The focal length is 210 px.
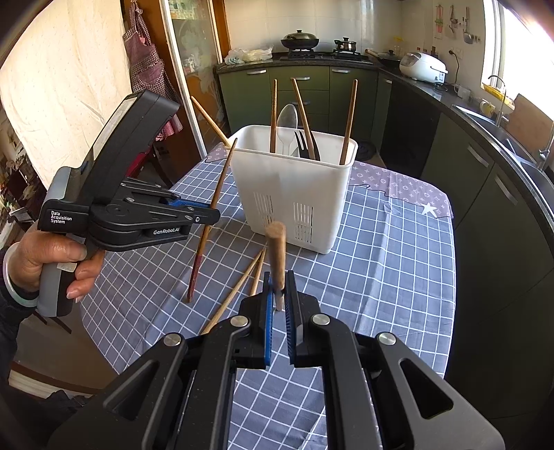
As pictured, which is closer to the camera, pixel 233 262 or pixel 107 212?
pixel 107 212

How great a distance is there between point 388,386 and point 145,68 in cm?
140.0

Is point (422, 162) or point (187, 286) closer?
point (187, 286)

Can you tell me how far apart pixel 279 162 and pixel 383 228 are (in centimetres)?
21.7

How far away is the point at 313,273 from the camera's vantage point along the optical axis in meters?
0.286

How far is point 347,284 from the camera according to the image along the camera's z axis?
0.882ft

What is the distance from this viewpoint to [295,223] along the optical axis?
0.888 feet

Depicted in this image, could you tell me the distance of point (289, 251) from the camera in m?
0.313

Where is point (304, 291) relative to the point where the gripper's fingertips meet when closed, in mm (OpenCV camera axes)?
(38, 47, 142)

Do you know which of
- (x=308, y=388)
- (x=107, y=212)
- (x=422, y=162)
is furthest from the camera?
(x=422, y=162)

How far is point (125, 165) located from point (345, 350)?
14.6 centimetres

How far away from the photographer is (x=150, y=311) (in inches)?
10.39

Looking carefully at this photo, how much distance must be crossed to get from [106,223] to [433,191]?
524mm

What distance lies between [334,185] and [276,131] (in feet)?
0.349

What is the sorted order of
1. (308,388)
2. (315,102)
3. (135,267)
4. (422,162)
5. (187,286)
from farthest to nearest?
(315,102)
(422,162)
(135,267)
(187,286)
(308,388)

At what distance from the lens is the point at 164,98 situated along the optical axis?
101 millimetres

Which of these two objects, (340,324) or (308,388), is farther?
(308,388)

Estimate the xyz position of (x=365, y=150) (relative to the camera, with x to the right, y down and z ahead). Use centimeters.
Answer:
(79.3, -68.6, 168.0)

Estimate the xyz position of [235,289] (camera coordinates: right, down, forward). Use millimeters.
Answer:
(-54, 83, 278)

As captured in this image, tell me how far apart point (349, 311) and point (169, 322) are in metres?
0.246

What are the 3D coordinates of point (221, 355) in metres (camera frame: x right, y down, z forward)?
(-0.018, 0.043, 0.061)

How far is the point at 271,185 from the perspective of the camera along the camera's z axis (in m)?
0.234

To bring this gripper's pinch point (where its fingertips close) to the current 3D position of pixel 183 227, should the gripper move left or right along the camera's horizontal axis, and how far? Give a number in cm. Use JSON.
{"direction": "left", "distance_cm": 7.2}

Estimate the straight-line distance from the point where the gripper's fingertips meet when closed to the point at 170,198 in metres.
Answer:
0.145

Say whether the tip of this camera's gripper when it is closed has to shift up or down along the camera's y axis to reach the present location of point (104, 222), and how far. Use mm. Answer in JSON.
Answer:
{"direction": "up", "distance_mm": 40}

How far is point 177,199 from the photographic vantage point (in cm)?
19.9

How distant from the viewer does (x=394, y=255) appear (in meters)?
0.287
